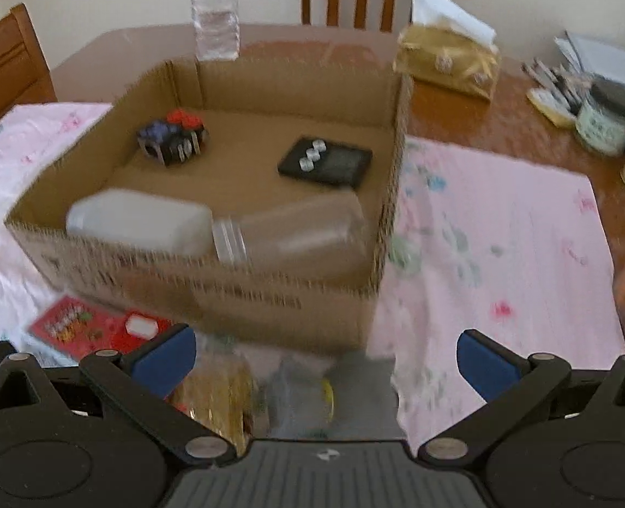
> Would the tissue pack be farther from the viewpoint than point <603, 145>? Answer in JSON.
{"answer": true}
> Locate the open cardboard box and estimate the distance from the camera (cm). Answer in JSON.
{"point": [210, 292], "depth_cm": 21}
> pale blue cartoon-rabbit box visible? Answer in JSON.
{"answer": false}
